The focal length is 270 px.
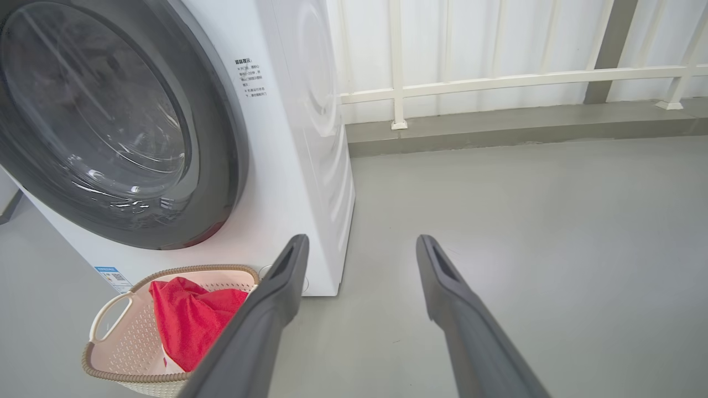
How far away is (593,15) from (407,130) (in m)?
0.859

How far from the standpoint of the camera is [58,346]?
0.664 m

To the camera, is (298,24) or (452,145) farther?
(452,145)

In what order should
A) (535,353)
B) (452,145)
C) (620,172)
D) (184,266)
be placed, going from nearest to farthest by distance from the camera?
(535,353) < (184,266) < (620,172) < (452,145)

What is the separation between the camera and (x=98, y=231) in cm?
52.2

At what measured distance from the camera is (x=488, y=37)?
1.156 meters

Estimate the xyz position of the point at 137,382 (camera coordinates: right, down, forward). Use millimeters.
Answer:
(-341, 257, 415)

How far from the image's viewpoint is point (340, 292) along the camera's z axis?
68.8 cm

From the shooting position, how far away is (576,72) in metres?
1.137

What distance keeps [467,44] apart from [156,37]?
4.180ft

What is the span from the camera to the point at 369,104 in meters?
1.378

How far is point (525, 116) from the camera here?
124.8cm

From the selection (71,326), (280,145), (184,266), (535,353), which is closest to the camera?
(280,145)

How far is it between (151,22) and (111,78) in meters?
0.167

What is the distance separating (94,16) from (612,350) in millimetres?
974

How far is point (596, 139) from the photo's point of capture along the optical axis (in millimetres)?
1146

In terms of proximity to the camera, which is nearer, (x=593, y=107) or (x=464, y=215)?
(x=464, y=215)

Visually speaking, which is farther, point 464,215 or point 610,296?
point 464,215

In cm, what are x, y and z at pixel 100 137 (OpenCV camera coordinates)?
(-47.5, -15.8, 49.4)

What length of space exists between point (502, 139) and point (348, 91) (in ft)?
2.475

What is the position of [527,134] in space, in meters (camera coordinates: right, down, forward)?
(0.762, -0.377, 1.165)

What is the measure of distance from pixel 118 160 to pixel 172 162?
0.132m

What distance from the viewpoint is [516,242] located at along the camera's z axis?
2.450 ft
